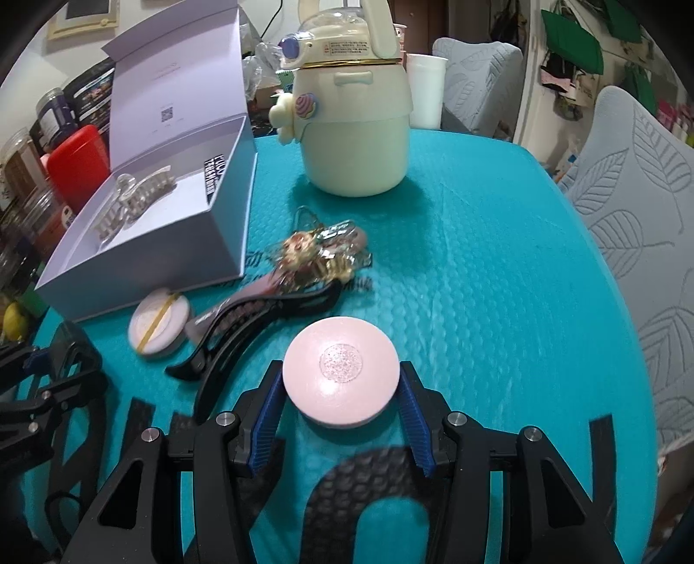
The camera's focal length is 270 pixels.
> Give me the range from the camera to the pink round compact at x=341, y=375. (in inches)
4.0
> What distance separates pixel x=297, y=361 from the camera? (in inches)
4.2
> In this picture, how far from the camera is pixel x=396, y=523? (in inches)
3.4
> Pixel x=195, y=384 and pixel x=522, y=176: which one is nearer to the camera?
pixel x=195, y=384
